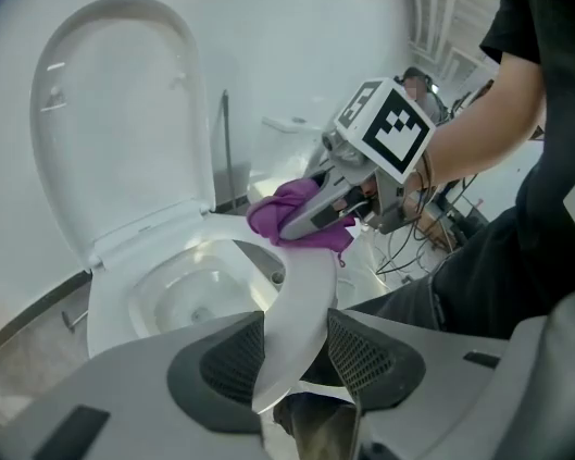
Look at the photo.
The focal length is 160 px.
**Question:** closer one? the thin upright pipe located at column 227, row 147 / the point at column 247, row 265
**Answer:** The point at column 247, row 265.

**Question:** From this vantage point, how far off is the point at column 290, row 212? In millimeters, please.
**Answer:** 186 mm.

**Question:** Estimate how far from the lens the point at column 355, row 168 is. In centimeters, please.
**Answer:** 14.0 cm.

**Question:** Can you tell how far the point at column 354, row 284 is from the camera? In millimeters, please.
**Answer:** 1129 mm.

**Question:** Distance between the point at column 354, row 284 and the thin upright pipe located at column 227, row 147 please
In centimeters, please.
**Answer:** 121.6 cm.

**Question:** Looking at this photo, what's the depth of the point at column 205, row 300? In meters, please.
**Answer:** 0.561 m.

